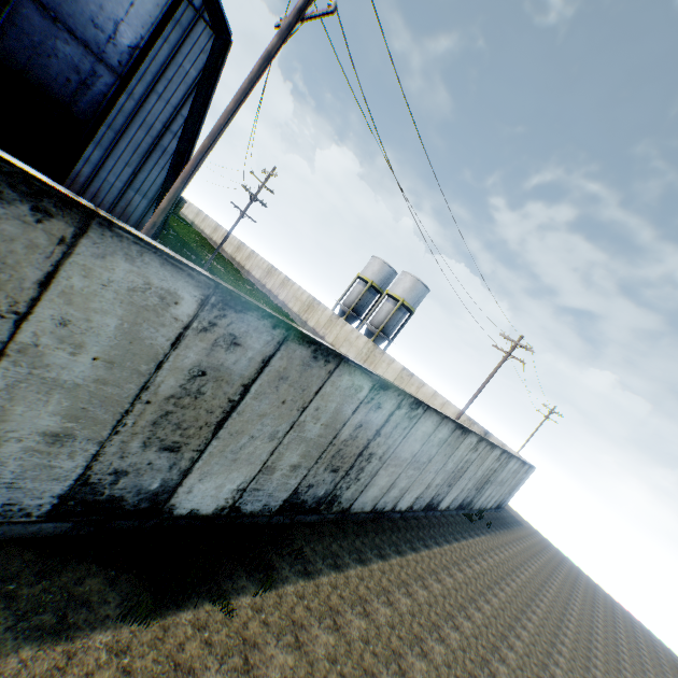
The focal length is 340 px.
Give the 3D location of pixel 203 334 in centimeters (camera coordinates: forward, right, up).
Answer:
(395, -154, 5)

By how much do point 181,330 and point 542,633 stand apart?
14380 millimetres

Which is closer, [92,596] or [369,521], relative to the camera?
[92,596]

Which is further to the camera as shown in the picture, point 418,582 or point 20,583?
point 418,582

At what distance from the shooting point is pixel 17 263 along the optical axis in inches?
108

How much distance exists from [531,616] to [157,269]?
1519 cm

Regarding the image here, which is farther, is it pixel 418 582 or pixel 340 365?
pixel 418 582

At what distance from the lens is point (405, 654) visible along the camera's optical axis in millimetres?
6295

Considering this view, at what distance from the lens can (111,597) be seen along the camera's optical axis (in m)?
4.09

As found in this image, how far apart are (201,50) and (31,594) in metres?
21.0

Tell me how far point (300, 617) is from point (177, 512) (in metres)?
2.66

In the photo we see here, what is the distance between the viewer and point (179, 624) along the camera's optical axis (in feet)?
14.1

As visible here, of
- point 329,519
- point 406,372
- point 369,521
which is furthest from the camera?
point 406,372

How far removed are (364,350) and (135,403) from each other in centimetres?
2939

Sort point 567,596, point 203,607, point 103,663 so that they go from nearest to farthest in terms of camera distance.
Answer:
point 103,663, point 203,607, point 567,596

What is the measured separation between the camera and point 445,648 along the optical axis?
7171 millimetres

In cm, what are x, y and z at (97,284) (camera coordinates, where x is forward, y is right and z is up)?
(311, -217, 49)

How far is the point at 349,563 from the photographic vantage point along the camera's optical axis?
24.9 feet

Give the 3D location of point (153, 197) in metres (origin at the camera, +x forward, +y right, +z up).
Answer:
(18.14, -9.72, 7.41)

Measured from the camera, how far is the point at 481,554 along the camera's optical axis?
13450 mm

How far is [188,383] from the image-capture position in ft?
13.6

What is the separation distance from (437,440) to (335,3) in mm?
9965

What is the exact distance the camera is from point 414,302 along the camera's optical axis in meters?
40.6
